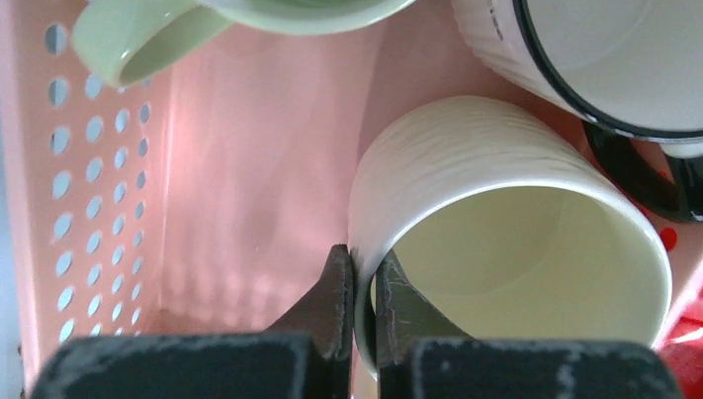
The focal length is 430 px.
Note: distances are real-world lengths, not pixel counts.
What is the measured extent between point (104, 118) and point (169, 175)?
0.061 m

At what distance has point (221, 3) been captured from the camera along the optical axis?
0.100 m

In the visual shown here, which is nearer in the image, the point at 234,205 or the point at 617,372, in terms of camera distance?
the point at 617,372

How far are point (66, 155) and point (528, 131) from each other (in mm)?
147

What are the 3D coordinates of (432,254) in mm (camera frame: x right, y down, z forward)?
(35, 24, 183)

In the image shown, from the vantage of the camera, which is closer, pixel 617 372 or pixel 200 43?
pixel 617 372

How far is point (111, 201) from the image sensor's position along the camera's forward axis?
170 millimetres

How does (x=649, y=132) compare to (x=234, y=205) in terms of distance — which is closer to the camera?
(x=649, y=132)

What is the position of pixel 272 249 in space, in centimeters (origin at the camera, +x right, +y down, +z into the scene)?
(-4.1, 2.6, 22.3)

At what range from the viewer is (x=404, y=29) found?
17.7 cm

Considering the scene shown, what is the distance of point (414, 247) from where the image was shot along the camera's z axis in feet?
0.596

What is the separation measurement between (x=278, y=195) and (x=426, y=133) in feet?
0.311

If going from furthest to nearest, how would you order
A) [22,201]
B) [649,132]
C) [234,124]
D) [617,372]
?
[234,124]
[22,201]
[649,132]
[617,372]

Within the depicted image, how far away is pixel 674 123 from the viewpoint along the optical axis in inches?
3.96

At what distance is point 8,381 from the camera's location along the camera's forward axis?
328 mm

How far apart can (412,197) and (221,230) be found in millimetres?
135

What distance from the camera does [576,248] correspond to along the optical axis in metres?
0.158

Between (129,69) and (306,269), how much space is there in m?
0.131

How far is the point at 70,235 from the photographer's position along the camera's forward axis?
0.151m

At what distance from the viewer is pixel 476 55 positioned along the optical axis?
0.586 ft

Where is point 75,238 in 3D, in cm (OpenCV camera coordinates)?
(-9.6, 1.4, 15.4)

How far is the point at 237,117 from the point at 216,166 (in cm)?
2.7

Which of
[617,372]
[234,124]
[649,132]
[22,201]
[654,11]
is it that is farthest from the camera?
[234,124]
